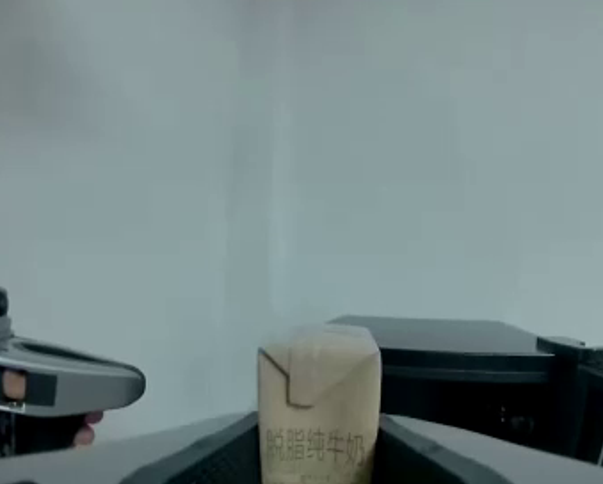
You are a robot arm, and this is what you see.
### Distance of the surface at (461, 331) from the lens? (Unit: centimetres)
~37.9 centimetres

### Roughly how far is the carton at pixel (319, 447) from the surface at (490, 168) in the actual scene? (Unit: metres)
~0.704 metres

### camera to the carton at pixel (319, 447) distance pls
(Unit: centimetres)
~8.1 centimetres

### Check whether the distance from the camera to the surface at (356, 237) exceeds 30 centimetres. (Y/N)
Y

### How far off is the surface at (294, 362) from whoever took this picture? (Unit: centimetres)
~8.9 centimetres

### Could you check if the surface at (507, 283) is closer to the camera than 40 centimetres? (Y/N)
N

